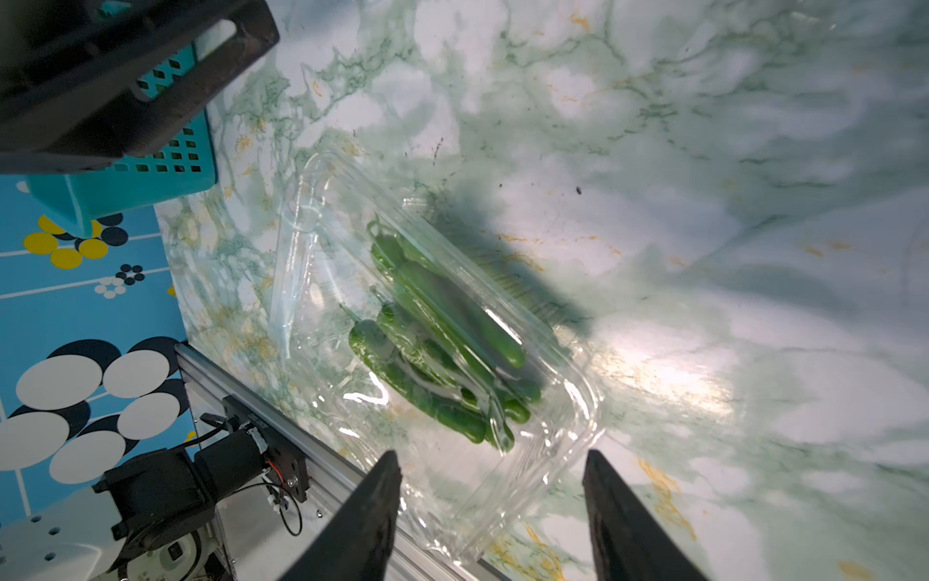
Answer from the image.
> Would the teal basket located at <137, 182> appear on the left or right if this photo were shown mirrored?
right
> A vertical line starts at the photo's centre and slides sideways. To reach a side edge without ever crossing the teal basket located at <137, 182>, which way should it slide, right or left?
right
